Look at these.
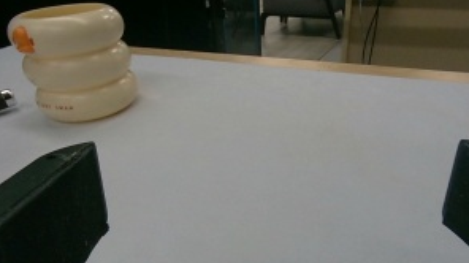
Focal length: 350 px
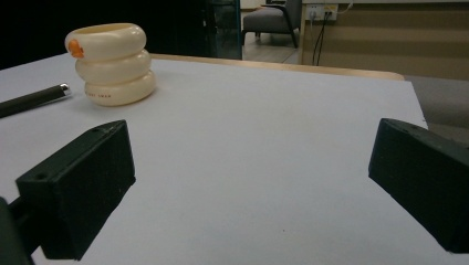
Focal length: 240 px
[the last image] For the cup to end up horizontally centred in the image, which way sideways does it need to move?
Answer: right
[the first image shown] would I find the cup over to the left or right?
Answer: left
